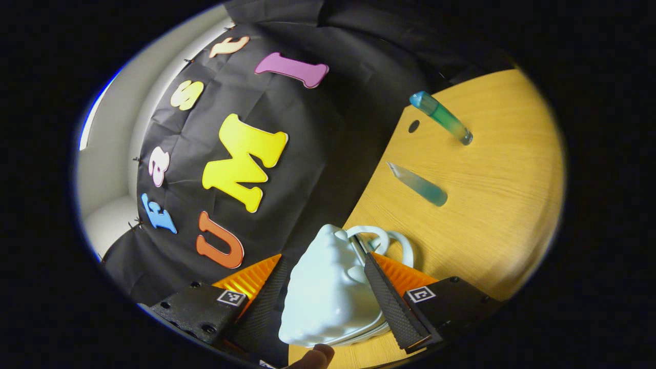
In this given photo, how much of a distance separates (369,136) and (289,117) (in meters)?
0.30

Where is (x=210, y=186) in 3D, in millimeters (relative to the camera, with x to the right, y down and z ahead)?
(-474, 1, 538)

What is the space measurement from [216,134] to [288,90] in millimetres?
341

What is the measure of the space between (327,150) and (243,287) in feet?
1.71

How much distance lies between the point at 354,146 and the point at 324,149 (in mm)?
106

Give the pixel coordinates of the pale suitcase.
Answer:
(328, 287)

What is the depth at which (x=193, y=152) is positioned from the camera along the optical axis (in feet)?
1.68

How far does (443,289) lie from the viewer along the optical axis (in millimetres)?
56

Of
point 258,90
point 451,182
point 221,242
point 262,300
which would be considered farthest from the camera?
point 221,242

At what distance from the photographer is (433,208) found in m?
0.27

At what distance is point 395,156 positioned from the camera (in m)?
0.48

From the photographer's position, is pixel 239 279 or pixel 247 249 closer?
pixel 239 279

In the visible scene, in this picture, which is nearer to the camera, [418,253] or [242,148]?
[418,253]

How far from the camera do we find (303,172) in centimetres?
55.3

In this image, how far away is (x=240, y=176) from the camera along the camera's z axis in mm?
539

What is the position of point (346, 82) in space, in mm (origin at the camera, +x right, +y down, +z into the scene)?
(74, -448, 494)

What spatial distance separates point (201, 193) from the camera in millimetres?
543

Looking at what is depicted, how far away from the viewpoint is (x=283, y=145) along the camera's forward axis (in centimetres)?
53.2

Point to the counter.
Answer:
(492, 204)
